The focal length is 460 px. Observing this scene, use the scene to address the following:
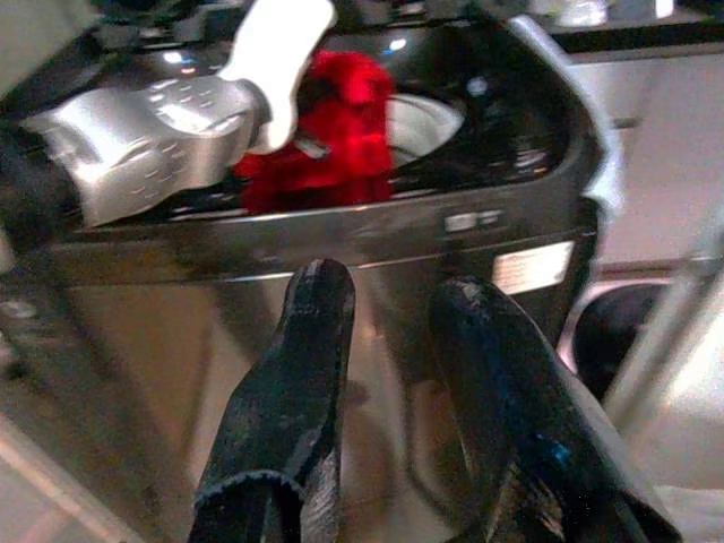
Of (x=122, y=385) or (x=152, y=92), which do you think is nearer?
(x=152, y=92)

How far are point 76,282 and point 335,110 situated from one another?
251 millimetres

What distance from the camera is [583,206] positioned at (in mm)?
332

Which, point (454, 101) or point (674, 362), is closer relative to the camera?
point (674, 362)

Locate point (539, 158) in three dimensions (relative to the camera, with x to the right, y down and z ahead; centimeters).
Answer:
(13.5, -8.0, 34.5)

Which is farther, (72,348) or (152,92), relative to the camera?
(72,348)

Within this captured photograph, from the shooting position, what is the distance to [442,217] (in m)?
0.327

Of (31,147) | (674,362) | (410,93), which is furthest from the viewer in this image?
(410,93)

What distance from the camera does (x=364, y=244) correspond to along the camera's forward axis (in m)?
0.330

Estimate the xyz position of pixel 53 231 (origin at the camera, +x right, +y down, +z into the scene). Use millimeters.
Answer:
(-153, -17, 228)

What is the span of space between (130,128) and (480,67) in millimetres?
416

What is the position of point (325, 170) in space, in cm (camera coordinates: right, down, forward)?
(-3.3, -8.8, 42.5)

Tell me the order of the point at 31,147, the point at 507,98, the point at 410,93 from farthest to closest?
the point at 410,93
the point at 507,98
the point at 31,147

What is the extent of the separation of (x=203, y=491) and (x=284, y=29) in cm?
28.5

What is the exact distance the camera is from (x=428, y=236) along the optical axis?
0.332 metres

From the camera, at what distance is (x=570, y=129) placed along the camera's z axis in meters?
0.342

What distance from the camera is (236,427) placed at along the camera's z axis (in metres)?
0.061

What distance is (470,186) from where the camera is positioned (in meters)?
0.331

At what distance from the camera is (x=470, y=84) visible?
0.526 metres

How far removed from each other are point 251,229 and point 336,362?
0.836 feet

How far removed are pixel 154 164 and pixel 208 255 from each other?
0.097 m

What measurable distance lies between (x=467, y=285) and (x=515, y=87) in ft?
1.349

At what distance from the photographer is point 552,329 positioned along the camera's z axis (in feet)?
1.288
